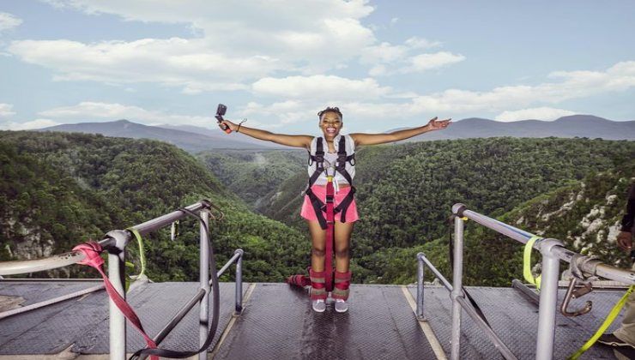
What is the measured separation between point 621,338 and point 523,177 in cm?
3279

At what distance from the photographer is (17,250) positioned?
44.2 ft

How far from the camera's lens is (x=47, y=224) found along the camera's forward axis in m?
14.9

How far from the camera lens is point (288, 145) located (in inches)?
168

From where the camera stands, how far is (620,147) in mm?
32938

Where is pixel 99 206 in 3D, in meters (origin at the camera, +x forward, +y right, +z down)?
(20.25, -10.80, 1.30)

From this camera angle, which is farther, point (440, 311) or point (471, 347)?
point (440, 311)

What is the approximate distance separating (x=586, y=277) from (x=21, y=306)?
563 centimetres

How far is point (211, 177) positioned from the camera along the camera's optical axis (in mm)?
43531

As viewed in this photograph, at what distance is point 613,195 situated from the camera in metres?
14.8

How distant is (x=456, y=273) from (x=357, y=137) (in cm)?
182

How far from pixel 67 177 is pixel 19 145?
16.0 m

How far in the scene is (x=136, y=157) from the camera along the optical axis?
3678 centimetres

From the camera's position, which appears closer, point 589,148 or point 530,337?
point 530,337

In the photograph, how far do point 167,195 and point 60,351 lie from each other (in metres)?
29.8

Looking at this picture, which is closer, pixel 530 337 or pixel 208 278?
pixel 208 278

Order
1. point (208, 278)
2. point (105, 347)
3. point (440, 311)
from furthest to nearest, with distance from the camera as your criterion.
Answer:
point (440, 311) → point (105, 347) → point (208, 278)

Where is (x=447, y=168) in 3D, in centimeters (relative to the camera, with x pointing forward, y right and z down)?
(3781, 1205, -107)

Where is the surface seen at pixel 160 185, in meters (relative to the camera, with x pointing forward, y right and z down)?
(32.91, -12.63, 0.45)

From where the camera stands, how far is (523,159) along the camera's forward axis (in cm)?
3575

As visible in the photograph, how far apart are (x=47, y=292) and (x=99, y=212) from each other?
15721mm

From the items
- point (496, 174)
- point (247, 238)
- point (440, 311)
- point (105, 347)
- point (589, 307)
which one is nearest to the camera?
point (589, 307)

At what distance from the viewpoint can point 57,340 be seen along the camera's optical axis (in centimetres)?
380
